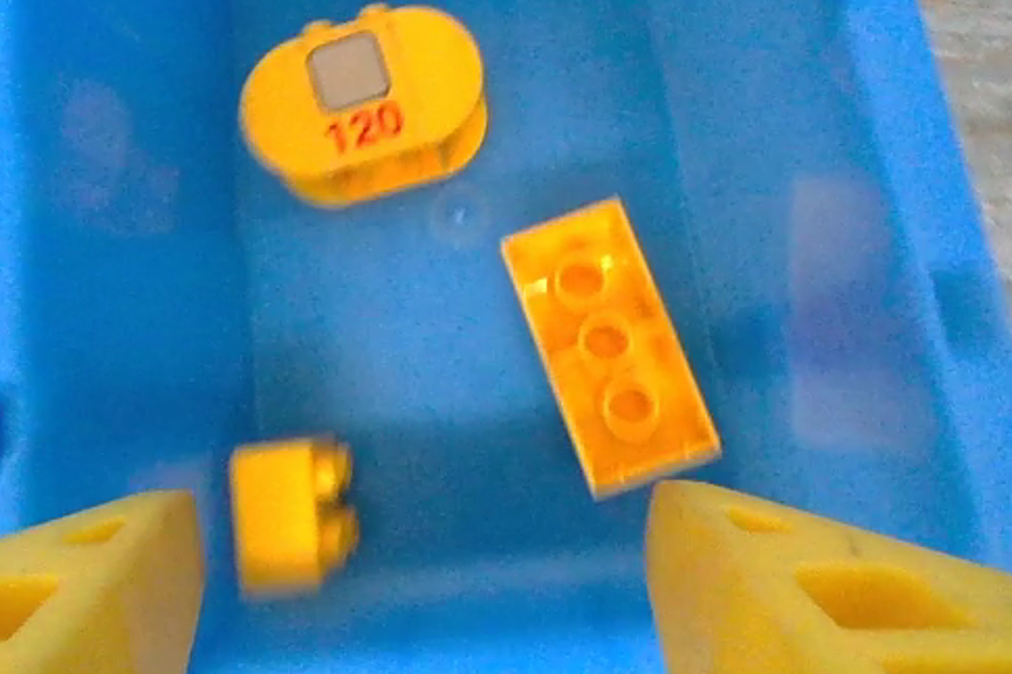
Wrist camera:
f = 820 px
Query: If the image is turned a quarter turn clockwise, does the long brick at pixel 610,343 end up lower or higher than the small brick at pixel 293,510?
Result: lower
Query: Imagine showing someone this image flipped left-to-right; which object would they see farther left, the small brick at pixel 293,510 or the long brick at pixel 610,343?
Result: the long brick
